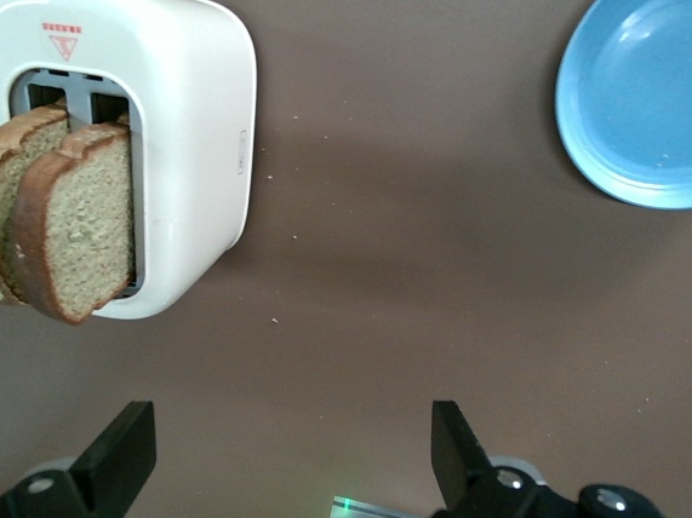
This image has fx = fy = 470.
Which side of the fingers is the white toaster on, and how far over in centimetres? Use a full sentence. The horizontal offset in the image from the tool tip to the white toaster is 9 centimeters left.
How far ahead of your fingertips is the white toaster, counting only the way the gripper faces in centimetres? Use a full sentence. The white toaster lies ahead of the gripper tips, along the gripper axis, by 12 centimeters.
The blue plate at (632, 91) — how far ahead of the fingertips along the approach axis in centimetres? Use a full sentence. For the fingertips to be even with the blue plate, the arm must advance 22 centimeters.
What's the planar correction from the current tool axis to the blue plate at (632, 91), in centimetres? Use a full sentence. The sideways and vertical offset from the gripper's axis to the blue plate at (632, 91) is 26 centimeters right and 16 centimeters up.
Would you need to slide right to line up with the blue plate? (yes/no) yes
